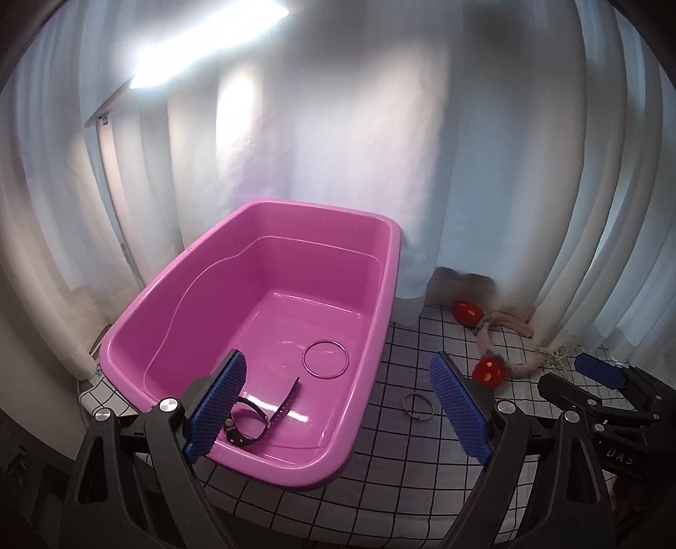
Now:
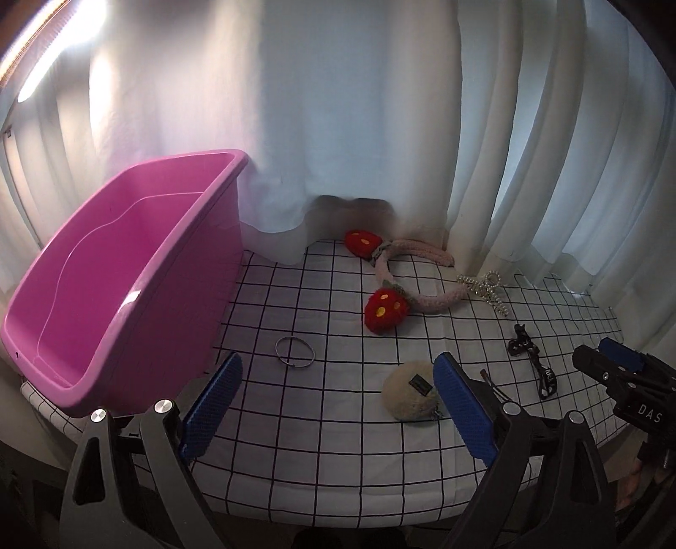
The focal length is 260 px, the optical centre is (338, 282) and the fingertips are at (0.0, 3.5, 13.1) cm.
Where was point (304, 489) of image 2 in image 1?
[420, 519]
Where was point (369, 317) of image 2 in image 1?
[478, 381]
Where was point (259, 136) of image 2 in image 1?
[418, 216]
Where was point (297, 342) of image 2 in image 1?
[419, 398]
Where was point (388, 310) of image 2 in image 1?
[492, 375]
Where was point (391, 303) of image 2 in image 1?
[494, 370]
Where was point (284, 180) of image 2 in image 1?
[428, 256]
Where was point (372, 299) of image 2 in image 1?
[479, 365]
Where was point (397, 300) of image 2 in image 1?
[498, 368]
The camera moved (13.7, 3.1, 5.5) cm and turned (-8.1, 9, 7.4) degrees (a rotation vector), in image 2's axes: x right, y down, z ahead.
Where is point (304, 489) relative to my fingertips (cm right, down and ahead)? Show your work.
Same point in image 1: (420, 519)
Lens distortion: too large to triangulate
Depth by eye ≈ 21.0 cm
Right of the camera ≈ -3.6 cm
Down from the camera ≈ 22.1 cm
From the fingertips = (right, down, depth) - fingertips = (-3.6, 22.1, 21.0) - (0.0, 3.5, 13.1) = (-3.6, 18.6, 7.9) cm
Between the fingers? no
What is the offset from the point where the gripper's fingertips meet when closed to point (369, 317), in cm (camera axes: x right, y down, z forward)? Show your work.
Same point in image 1: (478, 381)
Lens distortion: too large to triangulate
Depth by eye ≈ 33.7 cm
Right of the camera = (x - centre x) * depth / focal length = (369 - 338) * 33.7 / 260 = 4.0 cm
Down from the camera = (y - centre y) * depth / focal length = (317 - 282) * 33.7 / 260 = 4.5 cm
From the fingertips = (right, down, depth) - fingertips = (4.0, 4.5, 33.7) - (0.0, 3.5, 13.1) = (4.0, 1.0, 20.6) cm
Between the fingers? no
